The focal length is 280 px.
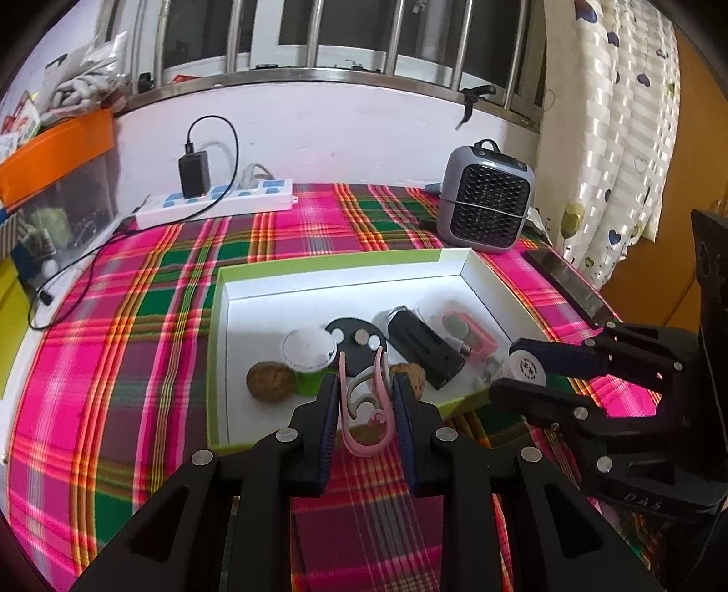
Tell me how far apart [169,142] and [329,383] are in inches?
20.19

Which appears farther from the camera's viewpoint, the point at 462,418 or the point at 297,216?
the point at 297,216

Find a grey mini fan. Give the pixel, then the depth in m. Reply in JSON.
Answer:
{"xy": [484, 200], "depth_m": 0.299}

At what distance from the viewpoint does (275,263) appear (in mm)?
216

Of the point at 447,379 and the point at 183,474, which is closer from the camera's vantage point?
the point at 183,474

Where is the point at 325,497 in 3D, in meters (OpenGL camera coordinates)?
(-0.021, -0.103, -0.128)

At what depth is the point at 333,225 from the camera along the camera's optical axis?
1.145ft

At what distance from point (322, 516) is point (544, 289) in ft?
1.135

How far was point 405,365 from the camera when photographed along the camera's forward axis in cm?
17.0

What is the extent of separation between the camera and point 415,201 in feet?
1.502

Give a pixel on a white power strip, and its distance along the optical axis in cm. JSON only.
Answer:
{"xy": [219, 205], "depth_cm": 34.0}

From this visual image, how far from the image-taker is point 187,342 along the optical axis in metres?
0.190

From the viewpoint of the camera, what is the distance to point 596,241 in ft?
2.112

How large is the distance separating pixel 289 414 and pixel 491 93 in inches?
24.41

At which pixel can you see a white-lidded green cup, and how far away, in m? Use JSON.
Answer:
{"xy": [307, 353], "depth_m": 0.160}

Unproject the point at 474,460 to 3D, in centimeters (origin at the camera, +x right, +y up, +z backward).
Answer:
(3.0, -4.2, -6.5)

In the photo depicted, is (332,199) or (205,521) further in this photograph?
(332,199)

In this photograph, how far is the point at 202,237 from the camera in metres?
0.306

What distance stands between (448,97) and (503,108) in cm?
15.2

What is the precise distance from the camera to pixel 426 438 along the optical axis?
0.254ft
